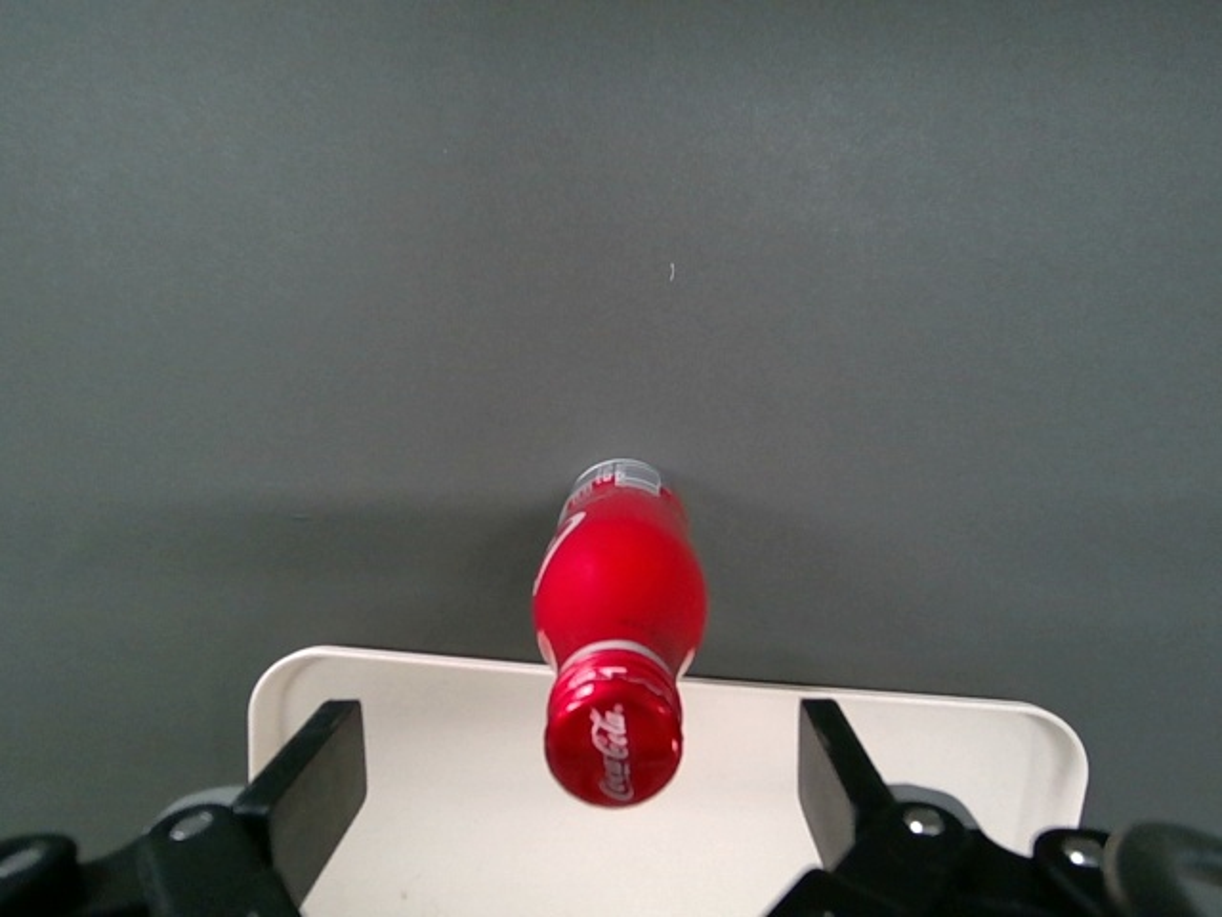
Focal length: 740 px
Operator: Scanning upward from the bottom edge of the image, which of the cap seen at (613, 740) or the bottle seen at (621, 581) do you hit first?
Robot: the cap
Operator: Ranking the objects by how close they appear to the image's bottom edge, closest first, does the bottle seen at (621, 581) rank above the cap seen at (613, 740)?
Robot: no
